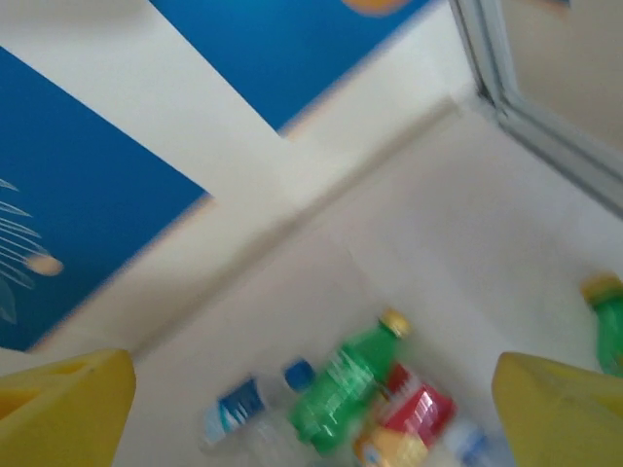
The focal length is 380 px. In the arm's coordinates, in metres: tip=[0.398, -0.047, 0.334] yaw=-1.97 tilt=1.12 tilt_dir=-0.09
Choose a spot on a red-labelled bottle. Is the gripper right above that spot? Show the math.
Red-labelled bottle: at (414, 410)
Going straight down, the gripper lands at: (514, 444)
Offset right in the image ≈ -0.063 m
Offset up in the image ≈ 0.024 m
Image right, in the arm's axes = (cos(yaw), sin(yaw)) = (cos(-1.97), sin(-1.97)) = (-0.389, -0.921)
Image up, in the arm's axes = (-sin(yaw), cos(yaw)) = (0.921, -0.389)
Move = offset right · image right + offset up · image up = -0.063 · (-0.389, -0.921) + 0.024 · (0.921, -0.389) = (0.047, 0.049) m
Goal = tip + move = (0.398, -0.047) + (0.047, 0.049) = (0.445, 0.002) m
Length of the move = √(0.047² + 0.049²) = 0.068 m
Lined up (within 0.02 m)? 0.068 ≥ 0.02, so no
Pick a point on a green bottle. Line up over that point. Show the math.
Green bottle: at (341, 384)
Going straight down, the gripper lands at: (514, 444)
Offset right in the image ≈ -0.134 m
Offset up in the image ≈ 0.053 m
Image right, in the arm's axes = (cos(yaw), sin(yaw)) = (cos(-1.97), sin(-1.97)) = (-0.389, -0.921)
Image up, in the arm's axes = (-sin(yaw), cos(yaw)) = (0.921, -0.389)
Move = offset right · image right + offset up · image up = -0.134 · (-0.389, -0.921) + 0.053 · (0.921, -0.389) = (0.101, 0.103) m
Goal = tip + move = (0.398, -0.047) + (0.101, 0.103) = (0.499, 0.056) m
Length of the move = √(0.101² + 0.103²) = 0.144 m
Lined up before the move (within 0.02 m)? 0.144 ≥ 0.02, so no
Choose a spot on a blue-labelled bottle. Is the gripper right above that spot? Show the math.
Blue-labelled bottle: at (238, 410)
Going straight down, the gripper lands at: (514, 444)
Offset right in the image ≈ -0.266 m
Offset up in the image ≈ 0.039 m
Image right, in the arm's axes = (cos(yaw), sin(yaw)) = (cos(-1.97), sin(-1.97)) = (-0.389, -0.921)
Image up, in the arm's axes = (-sin(yaw), cos(yaw)) = (0.921, -0.389)
Move = offset right · image right + offset up · image up = -0.266 · (-0.389, -0.921) + 0.039 · (0.921, -0.389) = (0.139, 0.230) m
Goal = tip + move = (0.398, -0.047) + (0.139, 0.230) = (0.537, 0.183) m
Length of the move = √(0.139² + 0.230²) = 0.269 m
Lined up (within 0.02 m)? 0.269 ≥ 0.02, so no
